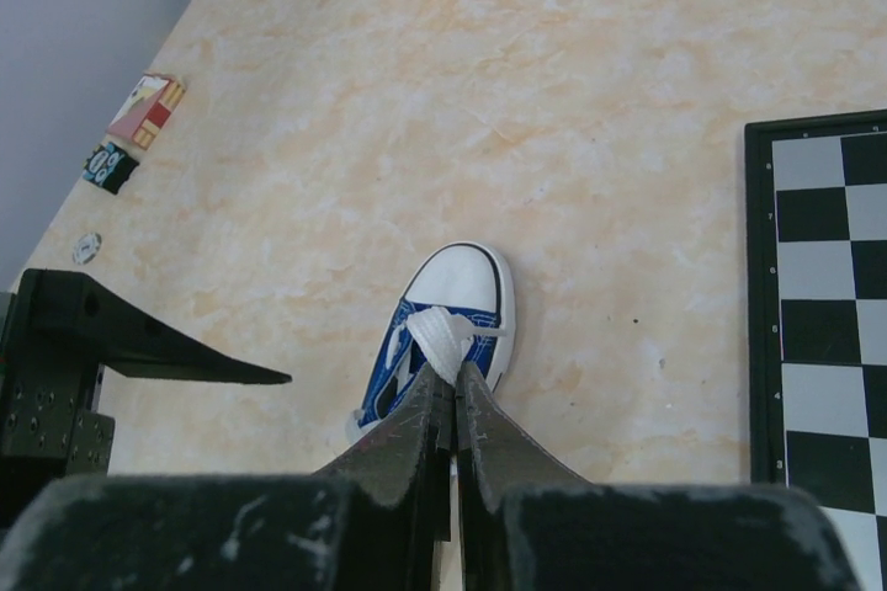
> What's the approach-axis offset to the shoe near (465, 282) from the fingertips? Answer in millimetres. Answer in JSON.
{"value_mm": 154}
